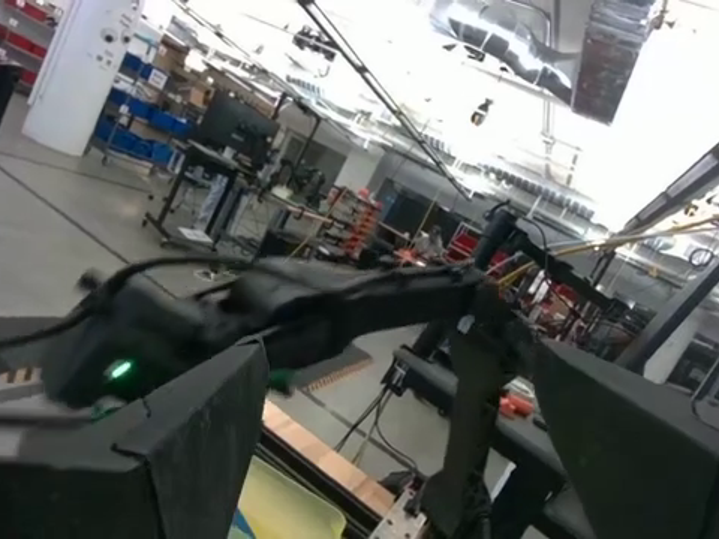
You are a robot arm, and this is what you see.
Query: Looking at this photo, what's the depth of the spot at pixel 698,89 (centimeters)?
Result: Looks like 288.2 cm.
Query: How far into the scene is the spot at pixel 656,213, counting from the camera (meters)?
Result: The spot at pixel 656,213 sits about 3.761 m away.
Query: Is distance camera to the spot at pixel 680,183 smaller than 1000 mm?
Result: Nope.
